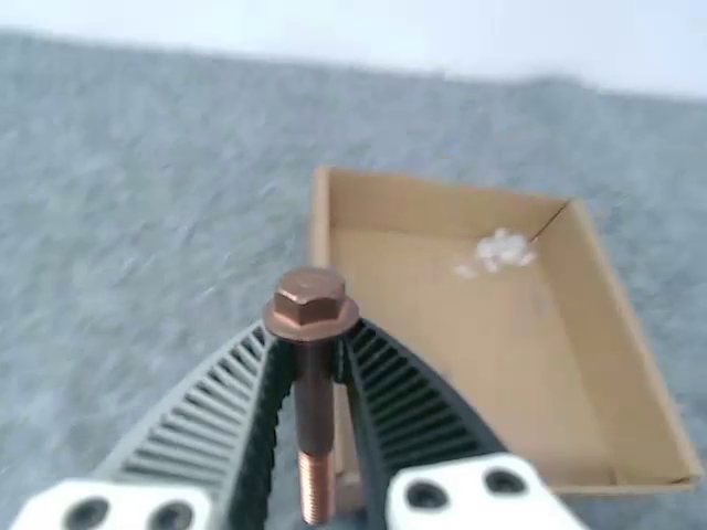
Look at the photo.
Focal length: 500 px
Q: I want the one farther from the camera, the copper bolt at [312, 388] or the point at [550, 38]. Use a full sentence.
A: Ranking the copper bolt at [312, 388] and the point at [550, 38] by depth, the farther comes out as the point at [550, 38].
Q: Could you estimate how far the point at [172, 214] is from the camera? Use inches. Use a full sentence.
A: The range from the camera to the point at [172, 214] is 12.2 inches.
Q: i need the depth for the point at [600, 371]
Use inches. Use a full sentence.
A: The point at [600, 371] appears at a camera distance of 10.9 inches.
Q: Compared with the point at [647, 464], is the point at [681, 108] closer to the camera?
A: No.
